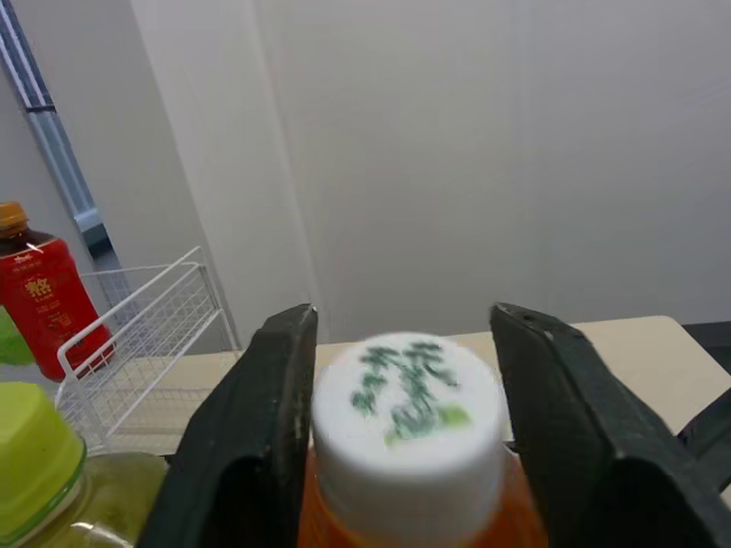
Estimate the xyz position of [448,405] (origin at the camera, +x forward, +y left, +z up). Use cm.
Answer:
(7.4, -1.4, -2.2)

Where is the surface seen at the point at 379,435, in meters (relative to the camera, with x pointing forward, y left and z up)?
(0.070, -0.002, -0.025)

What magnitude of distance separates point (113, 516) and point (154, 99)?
762mm

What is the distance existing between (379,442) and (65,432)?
73 millimetres

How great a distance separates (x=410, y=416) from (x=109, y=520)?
83 mm

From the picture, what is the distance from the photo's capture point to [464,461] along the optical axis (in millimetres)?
68

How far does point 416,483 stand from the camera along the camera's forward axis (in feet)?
0.218

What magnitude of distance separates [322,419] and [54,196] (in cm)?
91.5

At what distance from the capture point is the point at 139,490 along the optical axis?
0.115m

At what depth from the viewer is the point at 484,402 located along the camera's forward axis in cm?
7.2

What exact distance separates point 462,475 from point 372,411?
0.016 meters

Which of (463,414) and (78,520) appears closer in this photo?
(463,414)

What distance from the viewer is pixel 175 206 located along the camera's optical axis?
795mm

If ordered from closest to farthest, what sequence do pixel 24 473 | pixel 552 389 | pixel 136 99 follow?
pixel 552 389, pixel 24 473, pixel 136 99

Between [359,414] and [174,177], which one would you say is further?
[174,177]

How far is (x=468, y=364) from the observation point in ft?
0.247

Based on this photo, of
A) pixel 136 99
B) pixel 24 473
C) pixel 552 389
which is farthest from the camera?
pixel 136 99

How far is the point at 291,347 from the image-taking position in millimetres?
72

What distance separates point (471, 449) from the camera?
0.228 feet

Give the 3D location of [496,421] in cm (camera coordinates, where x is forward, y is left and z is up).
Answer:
(7.2, -2.1, -2.4)

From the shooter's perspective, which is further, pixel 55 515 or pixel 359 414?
pixel 55 515

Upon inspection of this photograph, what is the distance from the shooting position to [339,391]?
7.4cm

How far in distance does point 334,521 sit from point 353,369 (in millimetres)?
26
